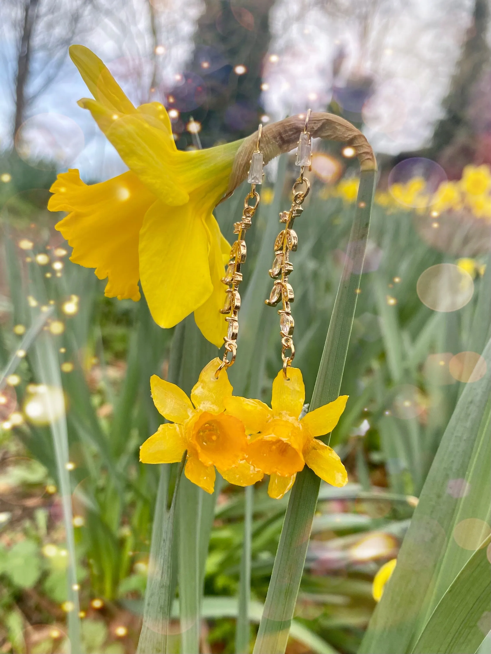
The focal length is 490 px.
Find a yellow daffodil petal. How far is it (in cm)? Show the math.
Pixel: (218, 295)
Endpoints: (212, 216), (212, 342)
Apparent size = 342 − 216 = 126 px
Actual size ≈ 3.3 cm
Distance = focal length × actual size ÷ apparent size = 490 × 3.3 ÷ 126 = 12.8 cm
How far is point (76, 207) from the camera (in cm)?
12.4
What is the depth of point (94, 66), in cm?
11.4
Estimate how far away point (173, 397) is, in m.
0.114
